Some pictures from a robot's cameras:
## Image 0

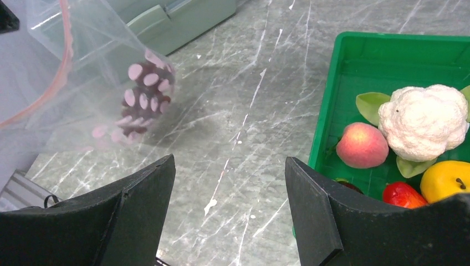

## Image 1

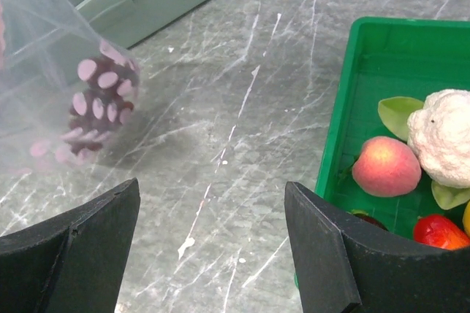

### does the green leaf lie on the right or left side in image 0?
right

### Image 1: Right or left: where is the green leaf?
right

